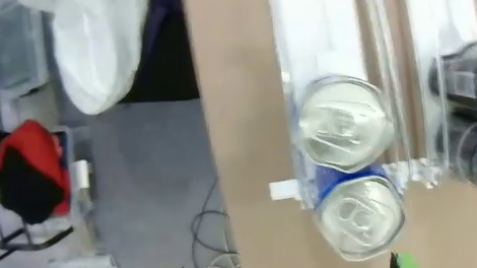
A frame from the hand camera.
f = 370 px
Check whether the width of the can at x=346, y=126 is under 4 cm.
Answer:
No.
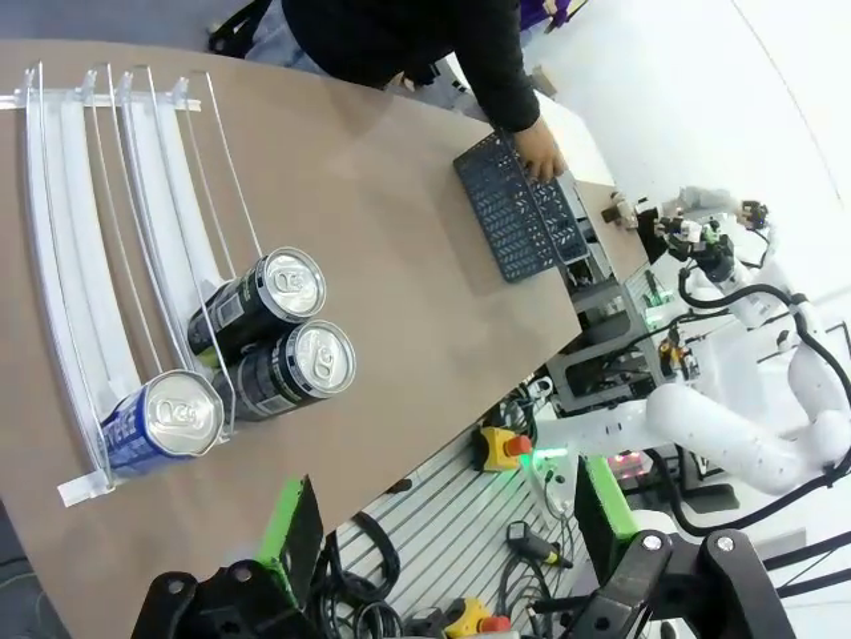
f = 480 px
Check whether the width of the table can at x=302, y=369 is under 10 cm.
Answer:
Yes.
